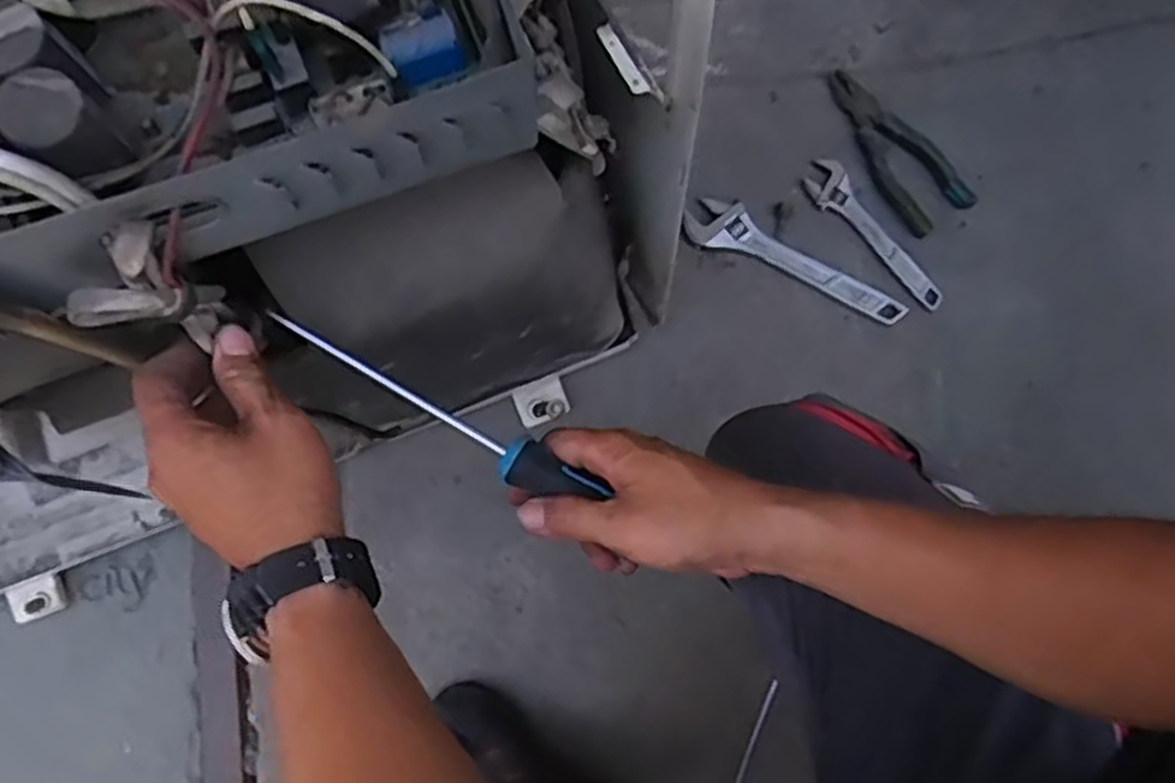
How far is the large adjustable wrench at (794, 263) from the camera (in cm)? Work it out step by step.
Edge pixels: (684, 213), (908, 308)
Real span parallel to the image plane: about 25.1 cm
Span in the image = sqrt((908 - 684)^2 + (308 - 213)^2) = 243 px
Focal length: about 820 px
Distance from the camera = focal length * real span / span in the image = 820 * 25.1 / 243 = 84.7 cm
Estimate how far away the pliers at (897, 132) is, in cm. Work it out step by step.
Edge pixels: (828, 89), (932, 224)
Real span parallel to the image plane: about 17.9 cm
Span in the image = sqrt((932 - 828)^2 + (224 - 89)^2) = 170 px
Distance from the camera = focal length * real span / span in the image = 820 * 17.9 / 170 = 86.3 cm
